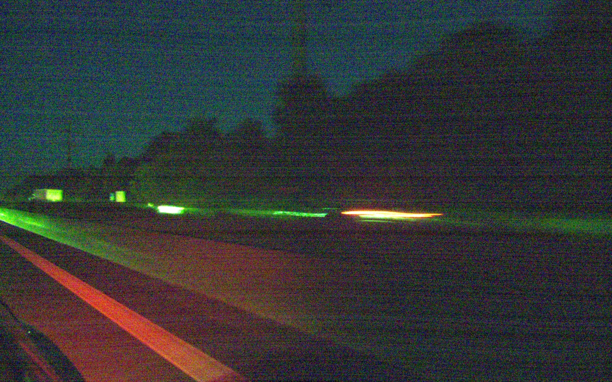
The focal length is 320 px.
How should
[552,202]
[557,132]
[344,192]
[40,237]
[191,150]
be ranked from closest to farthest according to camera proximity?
[40,237]
[557,132]
[552,202]
[344,192]
[191,150]

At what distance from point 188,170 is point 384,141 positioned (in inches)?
1336

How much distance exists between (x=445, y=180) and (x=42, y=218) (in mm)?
24037

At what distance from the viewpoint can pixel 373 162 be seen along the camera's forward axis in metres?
31.8

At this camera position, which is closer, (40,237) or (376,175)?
(40,237)

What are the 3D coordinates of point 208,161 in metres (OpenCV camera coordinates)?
(-15.24, -4.51, 52.12)

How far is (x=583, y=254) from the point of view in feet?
7.54

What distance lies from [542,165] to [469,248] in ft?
77.8

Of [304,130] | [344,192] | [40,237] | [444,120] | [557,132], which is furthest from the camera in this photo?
[304,130]

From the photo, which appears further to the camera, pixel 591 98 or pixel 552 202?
pixel 552 202

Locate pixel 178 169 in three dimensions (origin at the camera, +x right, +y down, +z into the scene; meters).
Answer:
(-21.12, -3.50, 54.80)

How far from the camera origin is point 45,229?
1241 cm

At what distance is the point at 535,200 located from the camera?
21.0m

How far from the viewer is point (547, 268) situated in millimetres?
2337

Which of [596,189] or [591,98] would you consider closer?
[591,98]

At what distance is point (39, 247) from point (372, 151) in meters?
27.2

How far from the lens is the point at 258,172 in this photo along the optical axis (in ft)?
142

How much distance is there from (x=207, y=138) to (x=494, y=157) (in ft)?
147

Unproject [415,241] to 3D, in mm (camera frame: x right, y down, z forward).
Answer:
(1101, 488, 3072)

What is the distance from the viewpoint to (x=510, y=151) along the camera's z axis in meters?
21.8

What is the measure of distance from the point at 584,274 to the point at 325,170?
104 ft

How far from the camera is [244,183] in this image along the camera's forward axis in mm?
42282

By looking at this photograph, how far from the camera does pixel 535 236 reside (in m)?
2.73
